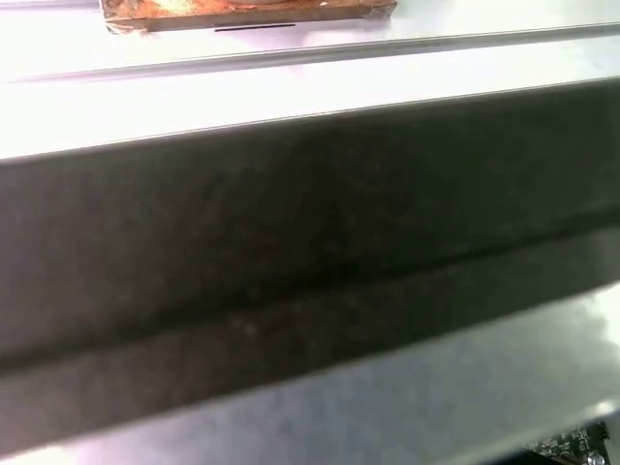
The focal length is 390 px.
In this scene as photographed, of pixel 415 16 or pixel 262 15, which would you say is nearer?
pixel 262 15

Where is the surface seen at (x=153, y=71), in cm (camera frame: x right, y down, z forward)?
(-7.9, -8.5, 19.5)

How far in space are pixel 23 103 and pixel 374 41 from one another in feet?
0.612

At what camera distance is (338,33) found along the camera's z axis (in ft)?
0.721

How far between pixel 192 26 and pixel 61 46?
0.064 m

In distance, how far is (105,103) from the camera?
0.619 feet

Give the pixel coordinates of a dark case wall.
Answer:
[310,270]

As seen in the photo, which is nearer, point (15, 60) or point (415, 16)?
point (15, 60)

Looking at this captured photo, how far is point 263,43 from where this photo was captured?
20.9 centimetres

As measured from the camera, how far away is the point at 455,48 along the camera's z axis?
0.236m

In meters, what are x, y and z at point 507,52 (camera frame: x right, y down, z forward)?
(0.128, -0.118, 0.244)

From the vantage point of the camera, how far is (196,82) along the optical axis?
0.657ft

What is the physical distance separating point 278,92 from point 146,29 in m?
0.073

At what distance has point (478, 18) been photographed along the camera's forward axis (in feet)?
0.794

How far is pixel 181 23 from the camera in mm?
197

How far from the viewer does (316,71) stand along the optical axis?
21.5 cm
